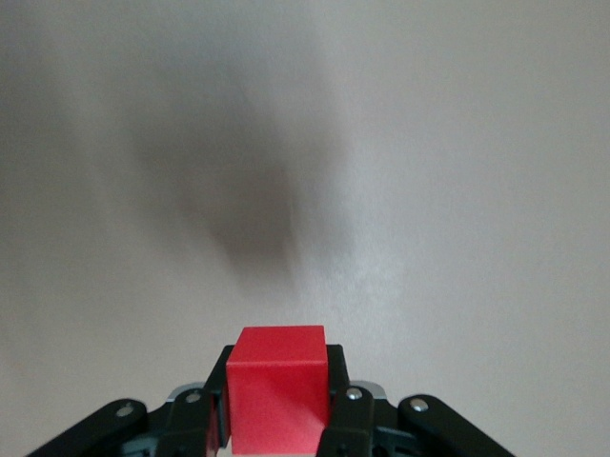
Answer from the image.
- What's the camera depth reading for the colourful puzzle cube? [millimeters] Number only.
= No colourful puzzle cube visible.
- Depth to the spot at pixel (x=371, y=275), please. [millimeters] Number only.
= 240
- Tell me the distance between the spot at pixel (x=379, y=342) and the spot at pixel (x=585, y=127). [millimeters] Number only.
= 189
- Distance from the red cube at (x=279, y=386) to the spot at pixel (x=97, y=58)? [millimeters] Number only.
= 213
